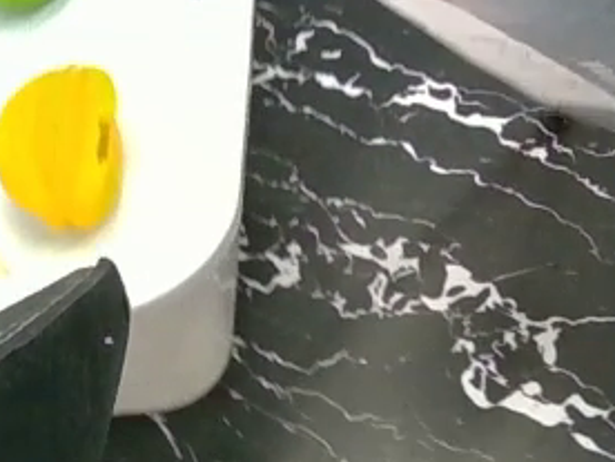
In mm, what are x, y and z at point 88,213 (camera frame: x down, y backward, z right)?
(-9, -470, -102)

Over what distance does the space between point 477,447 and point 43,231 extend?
0.778 feet

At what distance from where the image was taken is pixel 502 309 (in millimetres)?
449

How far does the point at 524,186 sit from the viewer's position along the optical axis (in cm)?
48.4

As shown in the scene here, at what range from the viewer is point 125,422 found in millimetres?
438

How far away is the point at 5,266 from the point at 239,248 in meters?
0.108

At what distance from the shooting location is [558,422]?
0.417 meters

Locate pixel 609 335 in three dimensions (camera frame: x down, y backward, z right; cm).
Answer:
(4.8, -43.6, 14.0)

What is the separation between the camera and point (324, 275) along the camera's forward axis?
1.535 ft

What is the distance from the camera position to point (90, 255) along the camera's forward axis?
1.579 feet

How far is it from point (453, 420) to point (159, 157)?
0.678 ft

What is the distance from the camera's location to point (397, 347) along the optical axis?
444 mm

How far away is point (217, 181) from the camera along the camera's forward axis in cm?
32.3

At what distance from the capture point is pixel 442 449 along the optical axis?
16.37 inches

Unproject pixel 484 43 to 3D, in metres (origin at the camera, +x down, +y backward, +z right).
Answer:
(-0.056, -0.281, 0.053)
